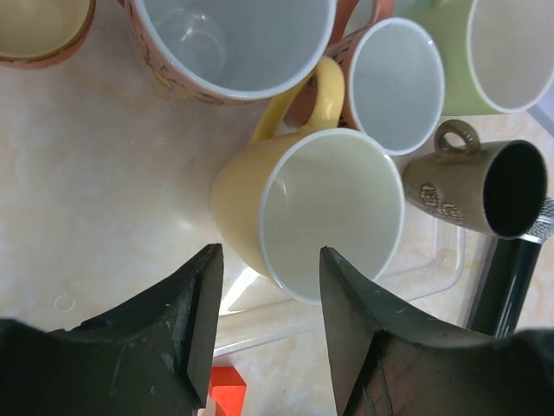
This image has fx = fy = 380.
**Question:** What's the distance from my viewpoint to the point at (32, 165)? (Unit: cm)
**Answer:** 20.2 cm

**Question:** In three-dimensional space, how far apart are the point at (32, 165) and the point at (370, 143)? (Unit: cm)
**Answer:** 18.0 cm

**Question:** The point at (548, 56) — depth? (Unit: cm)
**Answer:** 22.7 cm

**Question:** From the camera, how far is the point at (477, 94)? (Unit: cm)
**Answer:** 20.9 cm

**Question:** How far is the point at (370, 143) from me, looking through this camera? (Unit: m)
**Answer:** 0.173 m

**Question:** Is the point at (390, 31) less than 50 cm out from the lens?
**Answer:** Yes

